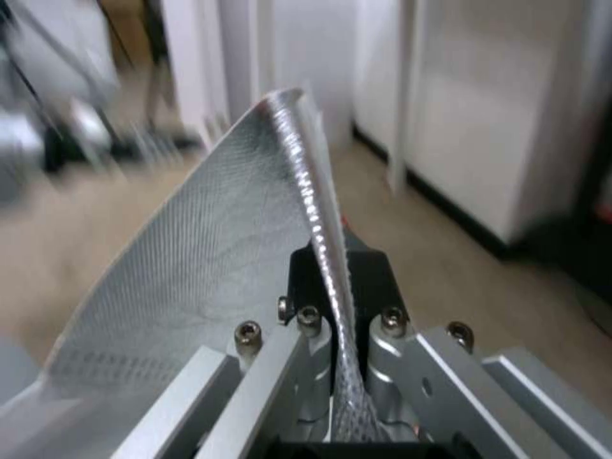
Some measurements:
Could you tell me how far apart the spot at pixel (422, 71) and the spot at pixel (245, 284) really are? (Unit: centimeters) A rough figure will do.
approximately 101 cm
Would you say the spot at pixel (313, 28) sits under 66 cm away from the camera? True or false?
false
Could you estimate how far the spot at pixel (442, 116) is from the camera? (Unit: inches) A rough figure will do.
approximately 37 in
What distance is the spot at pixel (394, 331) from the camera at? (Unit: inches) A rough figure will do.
approximately 4 in
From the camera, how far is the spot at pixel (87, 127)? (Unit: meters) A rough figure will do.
approximately 0.40 m
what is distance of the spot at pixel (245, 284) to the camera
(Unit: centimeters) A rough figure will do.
approximately 17 cm
